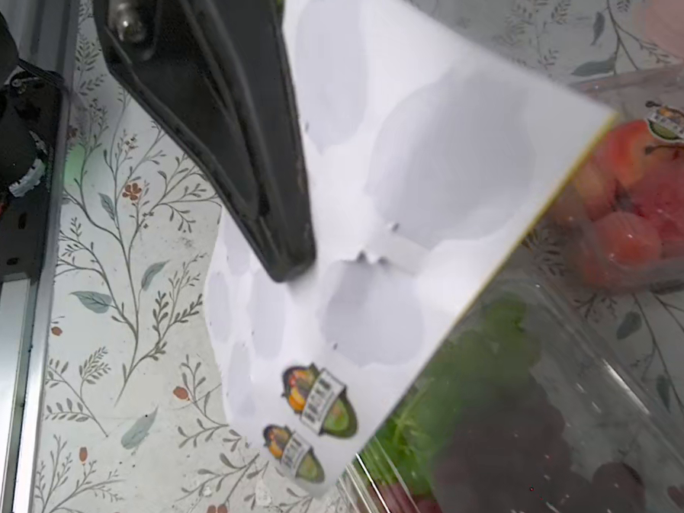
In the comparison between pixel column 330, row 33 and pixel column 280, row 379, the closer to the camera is pixel column 330, row 33.
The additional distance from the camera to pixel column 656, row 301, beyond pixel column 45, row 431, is 2.3 in.
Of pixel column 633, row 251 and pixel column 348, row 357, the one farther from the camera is pixel column 633, row 251.
